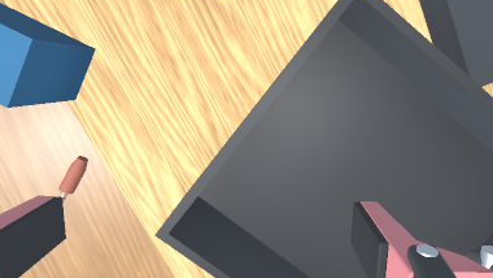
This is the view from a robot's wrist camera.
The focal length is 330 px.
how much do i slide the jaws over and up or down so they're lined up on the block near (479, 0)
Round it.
Approximately 13 centimetres right and 8 centimetres up.
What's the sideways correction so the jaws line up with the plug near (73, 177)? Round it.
Looks like 10 centimetres left.
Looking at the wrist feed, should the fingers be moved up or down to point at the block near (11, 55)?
Move the hand up.
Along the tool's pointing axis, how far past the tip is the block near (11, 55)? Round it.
6 centimetres ahead.
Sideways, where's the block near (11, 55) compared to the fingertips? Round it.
For the block near (11, 55): 10 centimetres left.
